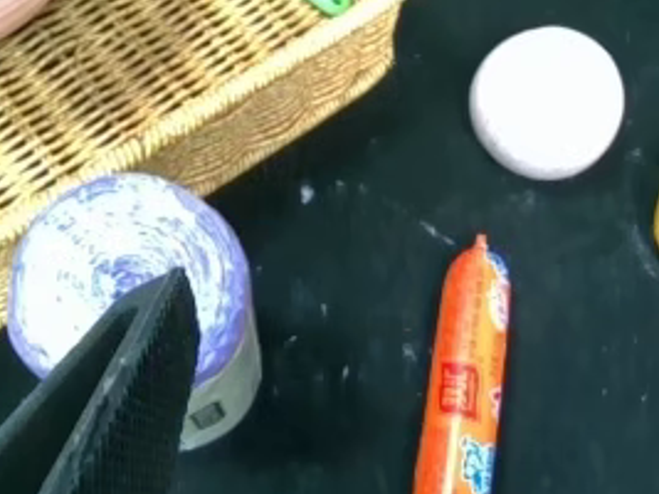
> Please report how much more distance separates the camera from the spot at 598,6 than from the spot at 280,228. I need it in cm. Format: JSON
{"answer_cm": 5.7}
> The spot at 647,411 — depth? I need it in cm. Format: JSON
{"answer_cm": 33.3}
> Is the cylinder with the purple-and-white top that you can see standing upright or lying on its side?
Standing upright
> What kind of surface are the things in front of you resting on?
They are resting on a dark, nearly black surface with some pale scuffs and specks.
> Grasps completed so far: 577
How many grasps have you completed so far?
I have completed 577 grasps so far.
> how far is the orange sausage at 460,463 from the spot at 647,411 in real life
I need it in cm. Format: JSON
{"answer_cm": 10.0}
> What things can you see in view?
I can see a woven basket, a cylinder with a purple-and-white top, a round white object and an orange wrapped sausage, plus bits of other things at the edges.
